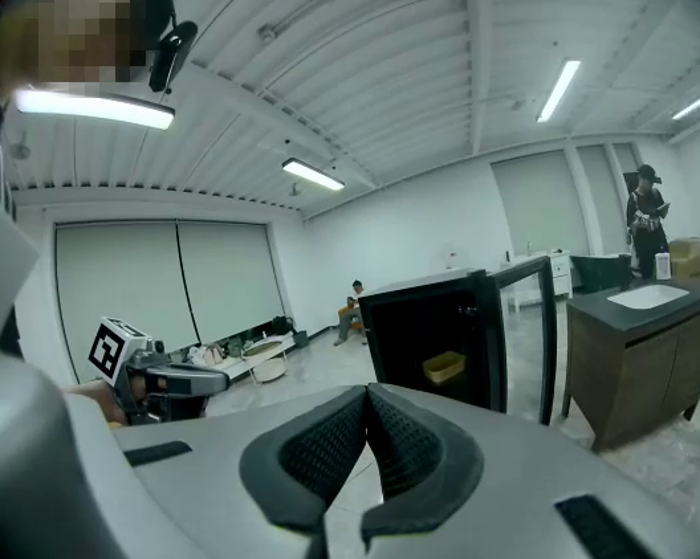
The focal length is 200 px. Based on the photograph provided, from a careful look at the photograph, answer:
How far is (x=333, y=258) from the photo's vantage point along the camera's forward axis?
14.696 ft

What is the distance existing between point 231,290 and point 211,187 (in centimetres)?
173.1

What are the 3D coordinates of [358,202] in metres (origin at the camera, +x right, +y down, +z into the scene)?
(0.165, -1.653, 4.115)

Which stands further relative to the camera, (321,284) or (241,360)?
(321,284)

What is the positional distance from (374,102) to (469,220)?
8.096ft

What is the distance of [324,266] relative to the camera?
4.60 metres

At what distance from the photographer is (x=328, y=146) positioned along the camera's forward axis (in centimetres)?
246.0

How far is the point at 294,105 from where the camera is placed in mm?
1692

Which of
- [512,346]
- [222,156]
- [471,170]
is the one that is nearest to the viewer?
[512,346]

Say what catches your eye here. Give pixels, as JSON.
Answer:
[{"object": "yellowish container", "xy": [444, 368]}]

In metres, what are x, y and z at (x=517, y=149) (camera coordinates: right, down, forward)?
(3.009, -2.468, 2.573)

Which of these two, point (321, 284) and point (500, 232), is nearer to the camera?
point (500, 232)

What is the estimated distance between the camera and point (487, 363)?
0.44 metres

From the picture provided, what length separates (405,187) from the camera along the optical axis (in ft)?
11.93

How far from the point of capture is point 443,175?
10.747 feet

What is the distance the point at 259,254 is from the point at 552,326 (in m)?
4.31

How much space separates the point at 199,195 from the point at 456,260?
4.48 m

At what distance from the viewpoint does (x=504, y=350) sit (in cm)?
39.8
